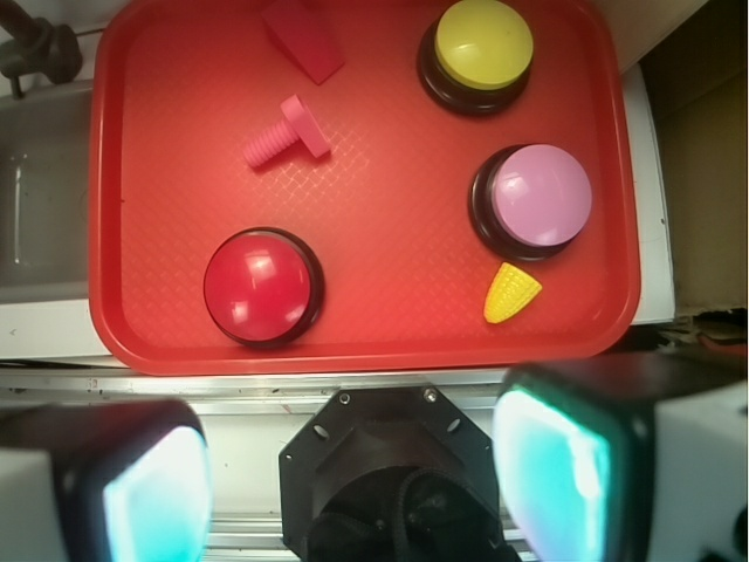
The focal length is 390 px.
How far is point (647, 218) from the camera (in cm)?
29.8
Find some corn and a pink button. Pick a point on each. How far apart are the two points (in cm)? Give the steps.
Corn: at (513, 293), depth ≈ 27.0 cm
Pink button: at (540, 199), depth ≈ 26.1 cm
Gap across the image ≈ 6.6 cm
Depth gap = 27.0 − 26.1 = 0.9 cm
Straight-line distance = √(gap across the image² + depth gap²) = √(6.6² + 0.9²) = 6.7 cm
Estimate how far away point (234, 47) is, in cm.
29.2
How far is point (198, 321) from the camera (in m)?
0.283
